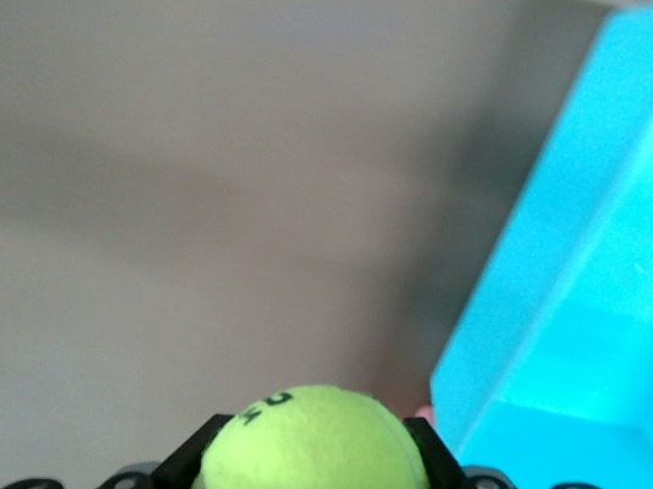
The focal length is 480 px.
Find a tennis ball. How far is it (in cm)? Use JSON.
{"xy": [314, 474], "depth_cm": 10.6}
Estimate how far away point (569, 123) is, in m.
0.29
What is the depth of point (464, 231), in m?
0.33
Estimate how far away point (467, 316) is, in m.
0.36
